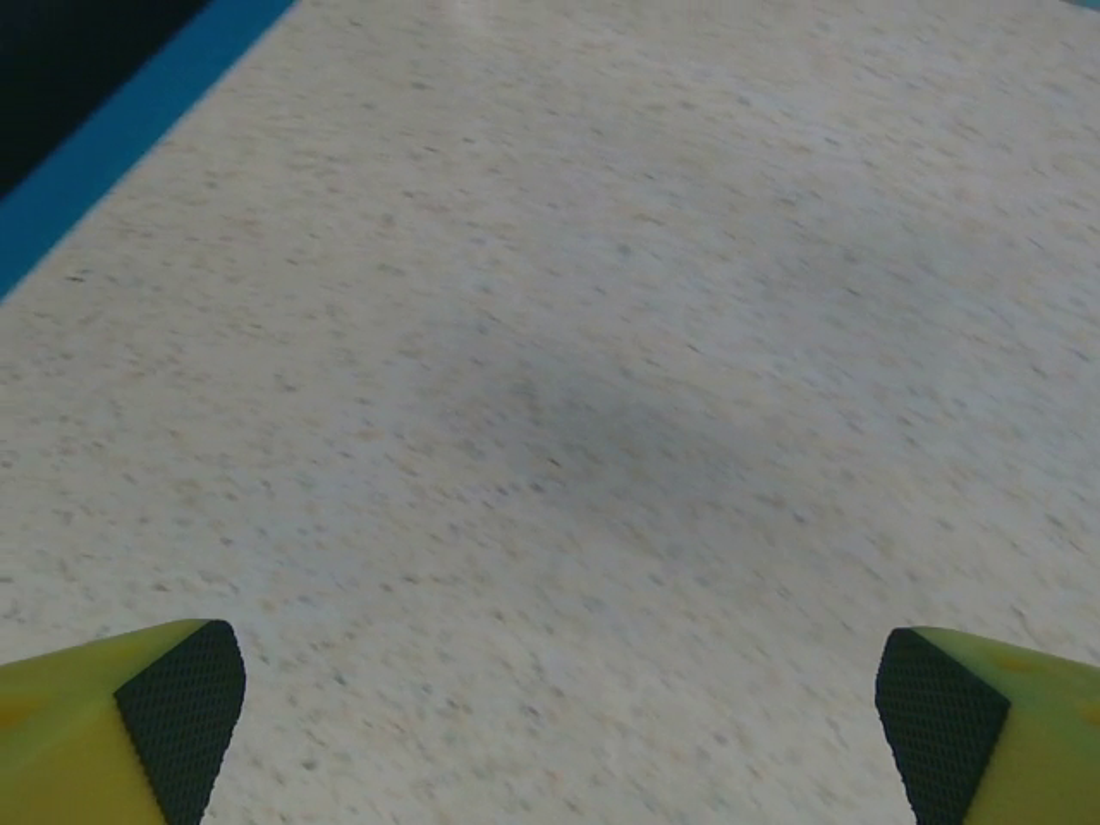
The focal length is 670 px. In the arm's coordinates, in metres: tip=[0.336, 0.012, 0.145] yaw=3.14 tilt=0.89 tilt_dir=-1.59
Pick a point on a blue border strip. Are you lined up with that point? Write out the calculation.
Blue border strip: pixel (121, 129)
Where the gripper would land if lowered straight down: (551, 687)
Error right in the picture ≈ -0.215 m
Error up in the picture ≈ 0.252 m
Picture right, in the arm's axes = (cos(yaw), sin(yaw)) = (cos(3.14), sin(3.14)) = (-1.000, 0.002)
Picture up, in the arm's axes = (-sin(yaw), cos(yaw)) = (-0.002, -1.000)
Move = error right * picture right + error up * picture up = -0.215 * (-1.000, 0.002) + 0.252 * (-0.002, -1.000) = (0.214, -0.252) m
New position = tip + move = (0.336, 0.012) + (0.214, -0.252) = (0.550, -0.240) m
Distance to move = sqrt(0.214^2 + (-0.252)^2) = 0.331 m
Lined up (within 0.02 m)? 0.331 >= 0.02, so no
